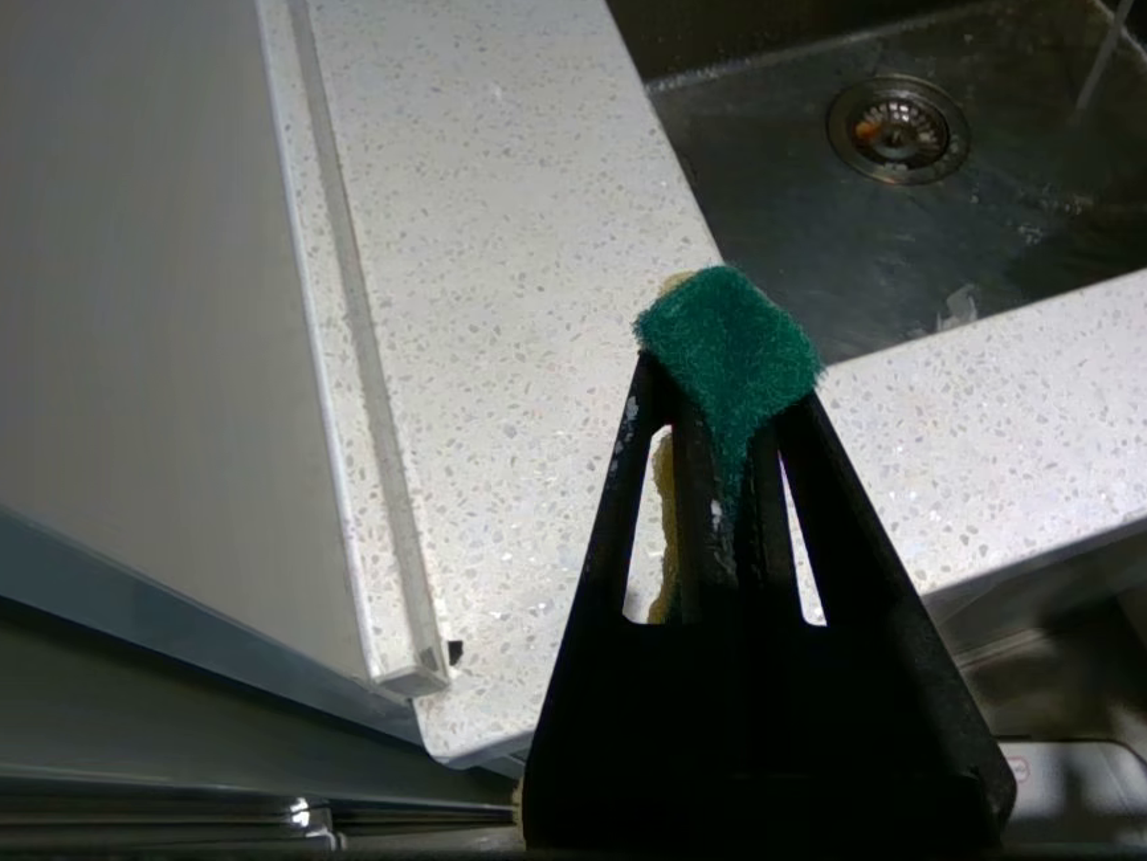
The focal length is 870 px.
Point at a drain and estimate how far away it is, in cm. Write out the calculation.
Position in the image: (896, 121)
Opposite edges: (828, 130), (967, 130)
Size in the image = 967 - 828 = 139 px
Real size: about 11.7 cm
Distance from the camera = focal length * real size / size in the image = 870 * 11.7 / 139 = 73.2 cm
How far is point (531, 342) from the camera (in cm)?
36.4
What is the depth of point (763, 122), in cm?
71.9
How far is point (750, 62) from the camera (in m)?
0.739
